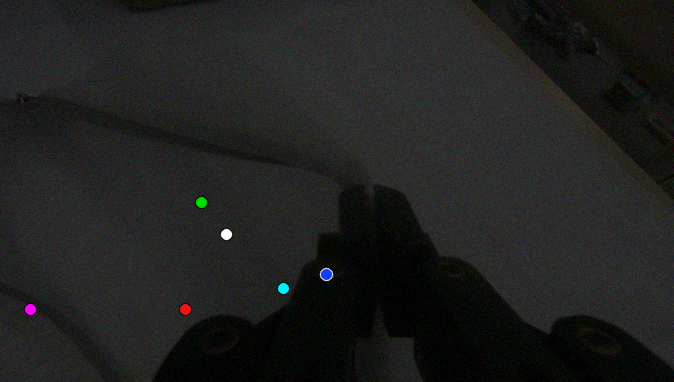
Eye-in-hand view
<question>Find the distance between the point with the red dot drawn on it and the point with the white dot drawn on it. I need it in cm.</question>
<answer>Around 4.4 cm</answer>
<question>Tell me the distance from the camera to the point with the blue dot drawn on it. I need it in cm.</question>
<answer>Around 7.0 cm</answer>
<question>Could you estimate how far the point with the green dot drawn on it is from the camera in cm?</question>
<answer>Around 20.1 cm</answer>
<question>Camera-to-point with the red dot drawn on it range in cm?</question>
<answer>Around 17.4 cm</answer>
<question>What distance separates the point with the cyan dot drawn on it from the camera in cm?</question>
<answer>Around 19.1 cm</answer>
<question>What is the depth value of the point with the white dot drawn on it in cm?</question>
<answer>Around 19.7 cm</answer>
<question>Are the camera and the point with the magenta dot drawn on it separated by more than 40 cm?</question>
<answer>No</answer>
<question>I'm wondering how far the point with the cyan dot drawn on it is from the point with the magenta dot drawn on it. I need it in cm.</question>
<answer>Around 11.6 cm</answer>
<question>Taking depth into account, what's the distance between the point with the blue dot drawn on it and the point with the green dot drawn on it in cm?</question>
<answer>Around 15.2 cm</answer>
